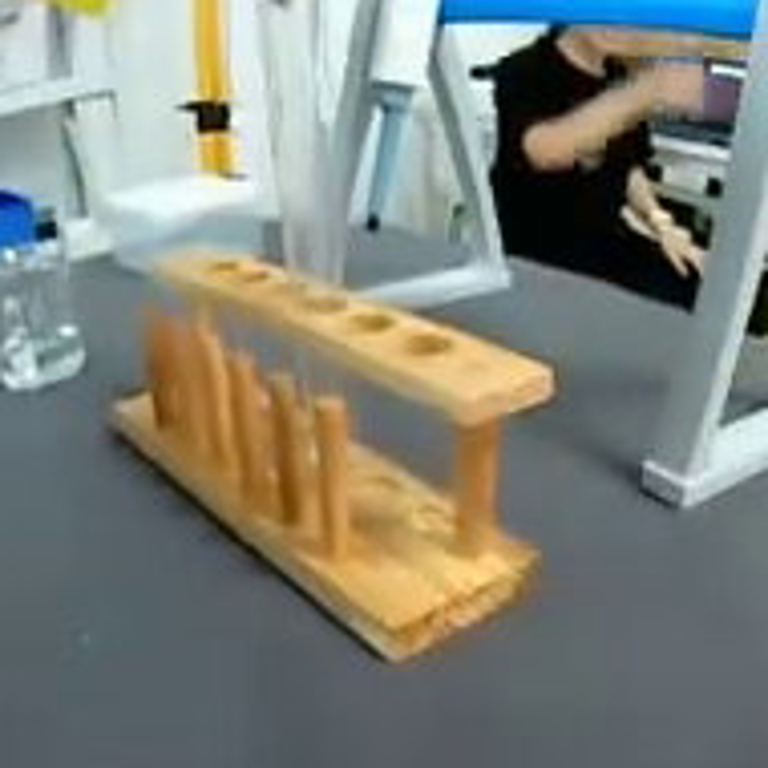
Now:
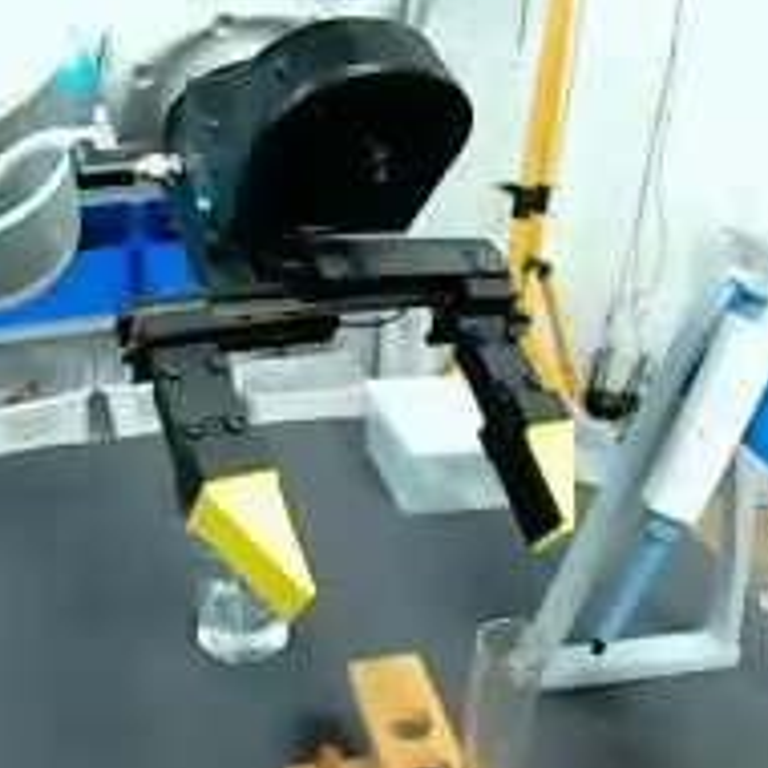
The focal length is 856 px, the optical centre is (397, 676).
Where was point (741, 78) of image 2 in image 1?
out of view
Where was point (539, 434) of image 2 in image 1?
out of view
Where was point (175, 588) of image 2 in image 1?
out of view
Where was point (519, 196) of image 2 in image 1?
[201, 112]
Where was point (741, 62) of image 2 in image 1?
out of view
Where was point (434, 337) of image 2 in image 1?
out of view
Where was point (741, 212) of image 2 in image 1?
hidden
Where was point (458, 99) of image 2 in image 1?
out of view
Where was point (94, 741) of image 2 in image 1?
out of view
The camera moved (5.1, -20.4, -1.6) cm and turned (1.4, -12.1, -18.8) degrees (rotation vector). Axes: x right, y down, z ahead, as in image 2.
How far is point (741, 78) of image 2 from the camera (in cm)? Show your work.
Same point in image 1: out of view, so can't triangulate
Depth ~ 207.3 cm
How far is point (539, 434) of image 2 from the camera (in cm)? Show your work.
Same point in image 1: out of view, so can't triangulate
Depth ~ 26.3 cm
